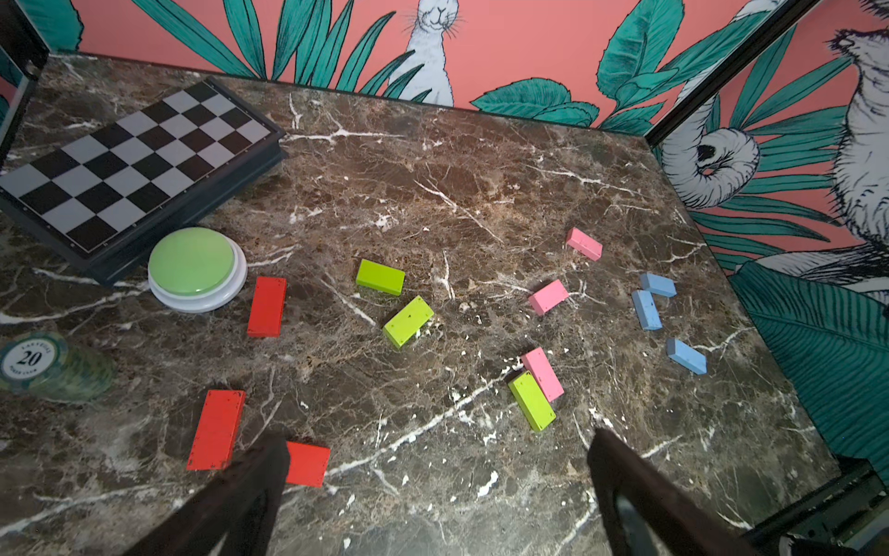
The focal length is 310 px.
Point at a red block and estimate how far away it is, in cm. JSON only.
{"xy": [223, 404], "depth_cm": 29.0}
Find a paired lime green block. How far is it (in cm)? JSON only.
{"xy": [538, 412], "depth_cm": 38.1}
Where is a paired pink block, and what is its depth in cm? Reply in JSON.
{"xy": [535, 360], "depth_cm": 41.2}
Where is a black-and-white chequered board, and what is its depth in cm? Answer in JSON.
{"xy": [112, 178], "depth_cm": 32.0}
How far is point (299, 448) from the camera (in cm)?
29.5
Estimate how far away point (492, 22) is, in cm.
51.8
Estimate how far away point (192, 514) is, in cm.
6.3
